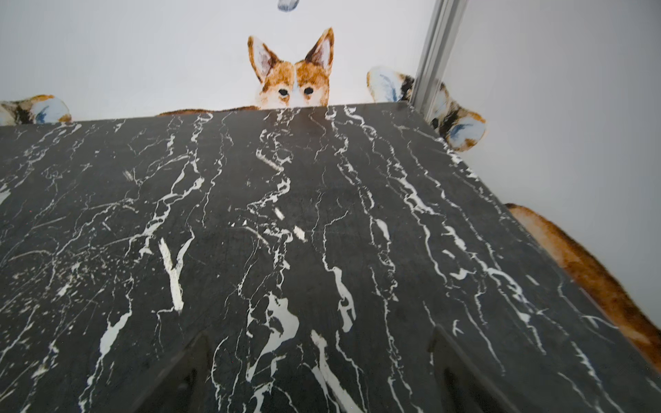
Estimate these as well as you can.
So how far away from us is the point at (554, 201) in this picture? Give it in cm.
27.3 centimetres
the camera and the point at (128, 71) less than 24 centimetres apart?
Nope
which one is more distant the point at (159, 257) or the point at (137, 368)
The point at (159, 257)
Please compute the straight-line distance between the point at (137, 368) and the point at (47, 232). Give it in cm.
19.0 centimetres
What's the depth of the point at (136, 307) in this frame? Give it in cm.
18.9 centimetres
